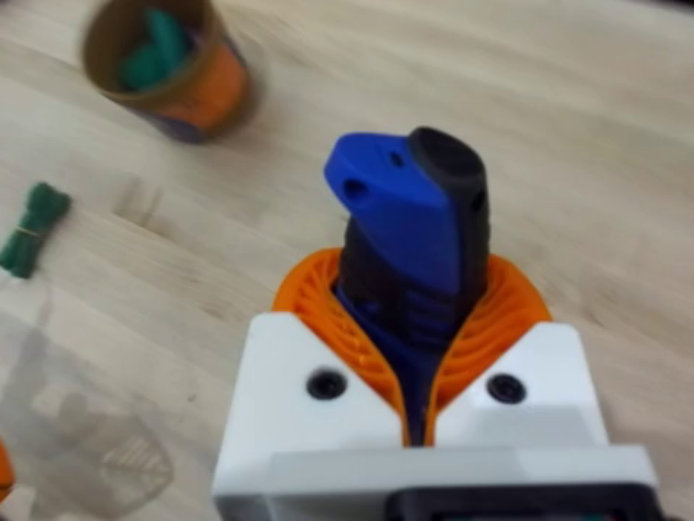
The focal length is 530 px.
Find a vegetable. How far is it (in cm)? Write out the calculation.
Location: (29, 229)
Edges: (12, 274), (55, 188)
Span in the image = √((55 - 12)² + (274 - 188)²) = 96 px
True span ≈ 10.4 cm
Depth = focal length × true span / span in the image = 530 × 10.4 / 96 = 57.4 cm
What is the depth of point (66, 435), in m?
0.495
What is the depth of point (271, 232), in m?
0.543
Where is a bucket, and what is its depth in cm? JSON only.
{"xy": [168, 63], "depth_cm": 54.7}
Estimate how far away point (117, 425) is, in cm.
49.0
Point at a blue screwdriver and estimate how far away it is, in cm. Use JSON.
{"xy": [402, 201], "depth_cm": 15.3}
